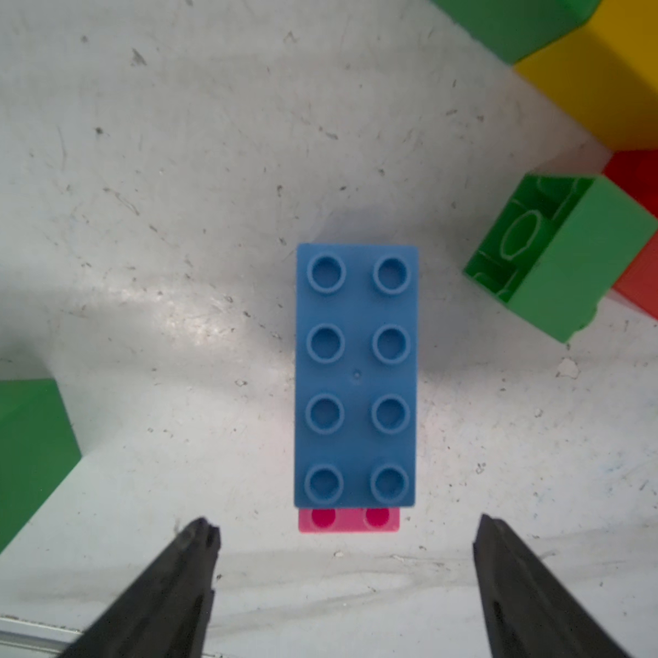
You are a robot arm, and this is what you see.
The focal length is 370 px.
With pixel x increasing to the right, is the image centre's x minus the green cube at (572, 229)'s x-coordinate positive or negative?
Negative.

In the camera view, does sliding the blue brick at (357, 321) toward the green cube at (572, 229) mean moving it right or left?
Right.

